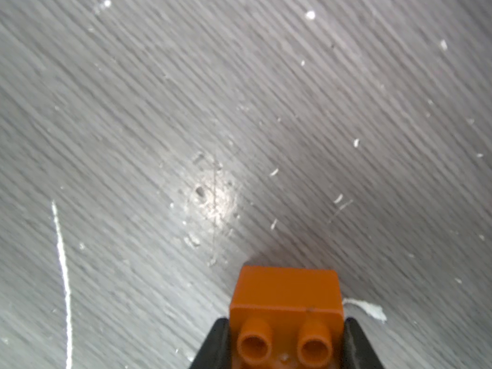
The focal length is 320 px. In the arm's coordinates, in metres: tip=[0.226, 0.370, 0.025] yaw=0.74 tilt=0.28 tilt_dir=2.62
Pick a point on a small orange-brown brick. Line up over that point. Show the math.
Small orange-brown brick: pixel (288, 297)
Where the gripper would land: (291, 333)
Offset right in the image ~ 0.000 m
Offset up in the image ~ 0.015 m
Image right, in the arm's axes = (cos(yaw), sin(yaw)) = (cos(0.74), sin(0.74)) = (0.738, 0.674)
Image up, in the arm's axes = (-sin(yaw), cos(yaw)) = (-0.674, 0.738)
Move = offset right * image right + offset up * image up = 0.000 * (0.738, 0.674) + 0.015 * (-0.674, 0.738) = (-0.010, 0.011) m
New position = tip + move = (0.226, 0.370) + (-0.010, 0.011) = (0.216, 0.381) m
Distance to move = sqrt((-0.010)**2 + 0.011**2) = 0.015 m
Lined up before moving (within 0.02 m)? 0.015 < 0.02, so yes
